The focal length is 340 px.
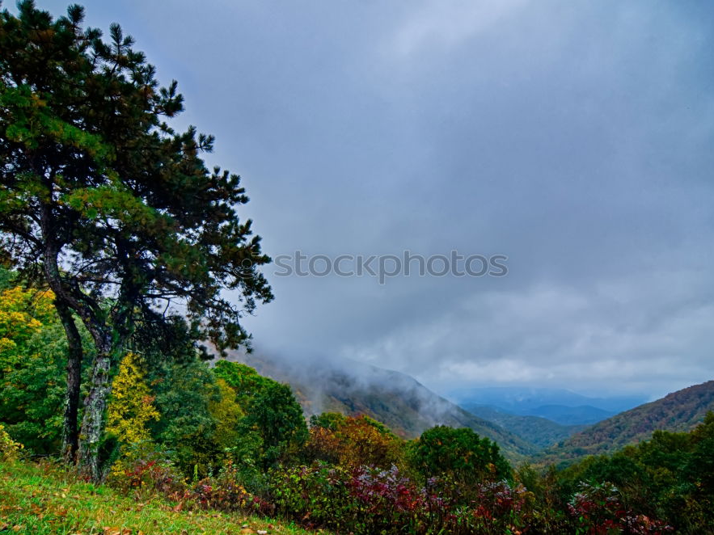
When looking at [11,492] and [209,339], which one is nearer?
[11,492]

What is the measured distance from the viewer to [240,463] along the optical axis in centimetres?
1029

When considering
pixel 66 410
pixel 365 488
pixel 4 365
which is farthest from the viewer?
pixel 4 365

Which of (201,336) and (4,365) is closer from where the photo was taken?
(201,336)

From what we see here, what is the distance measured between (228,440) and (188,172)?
20.2 metres

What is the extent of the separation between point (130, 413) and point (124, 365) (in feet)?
10.6

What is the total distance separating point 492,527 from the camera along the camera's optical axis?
6002 millimetres

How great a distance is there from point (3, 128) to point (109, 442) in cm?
846

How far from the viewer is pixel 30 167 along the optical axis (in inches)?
361

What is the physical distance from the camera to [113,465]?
28.9 feet

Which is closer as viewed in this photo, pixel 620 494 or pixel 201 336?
pixel 620 494

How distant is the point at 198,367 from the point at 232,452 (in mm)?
14893

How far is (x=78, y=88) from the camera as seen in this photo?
27.1 feet

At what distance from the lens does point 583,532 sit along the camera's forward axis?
5495 millimetres

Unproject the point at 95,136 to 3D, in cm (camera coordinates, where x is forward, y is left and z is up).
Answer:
(814, 611, 308)

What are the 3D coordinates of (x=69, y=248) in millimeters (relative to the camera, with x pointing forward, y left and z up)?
(10302, 8507, 559)

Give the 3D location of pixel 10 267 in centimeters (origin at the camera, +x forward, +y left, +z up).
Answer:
(1119, 1104, -2)

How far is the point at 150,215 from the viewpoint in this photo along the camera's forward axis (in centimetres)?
821

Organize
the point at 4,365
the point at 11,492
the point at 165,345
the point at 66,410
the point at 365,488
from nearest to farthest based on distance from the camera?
the point at 11,492 → the point at 365,488 → the point at 66,410 → the point at 165,345 → the point at 4,365

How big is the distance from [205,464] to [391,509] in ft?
31.0

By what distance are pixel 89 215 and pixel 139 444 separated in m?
5.36

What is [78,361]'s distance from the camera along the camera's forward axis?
9772 mm

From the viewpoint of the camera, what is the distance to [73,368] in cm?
967
